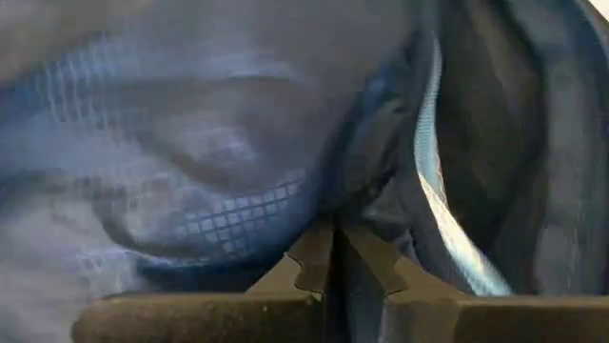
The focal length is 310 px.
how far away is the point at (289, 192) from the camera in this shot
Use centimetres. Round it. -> Approximately 10 cm.
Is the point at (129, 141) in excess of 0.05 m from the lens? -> Yes
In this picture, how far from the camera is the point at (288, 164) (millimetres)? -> It's 97 mm away.
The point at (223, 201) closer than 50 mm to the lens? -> No
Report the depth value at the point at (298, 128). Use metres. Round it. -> About 0.10 m.
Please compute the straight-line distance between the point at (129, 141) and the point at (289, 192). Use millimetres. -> About 54 mm, straight-line.
